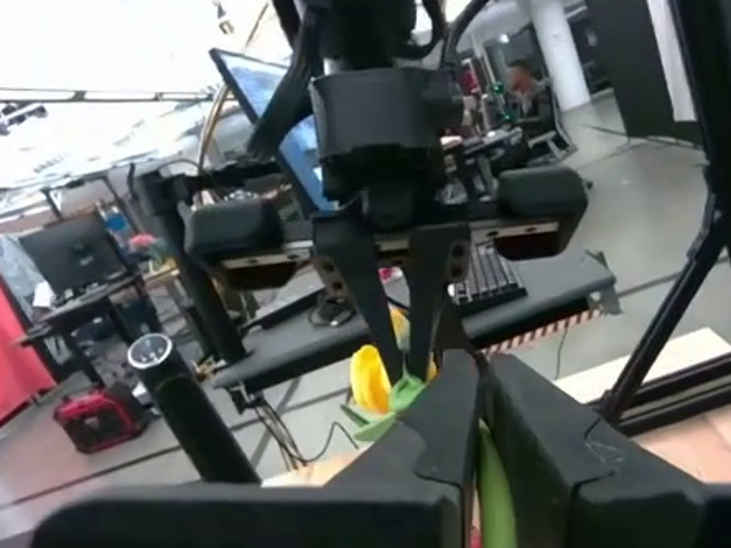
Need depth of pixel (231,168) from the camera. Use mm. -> 1155 mm
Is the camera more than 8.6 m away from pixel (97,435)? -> no
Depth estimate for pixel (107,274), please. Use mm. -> 4034 mm
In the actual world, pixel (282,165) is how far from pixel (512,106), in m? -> 4.464 m
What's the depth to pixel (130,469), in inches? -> 131.5 in
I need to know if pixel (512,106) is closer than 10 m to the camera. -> yes
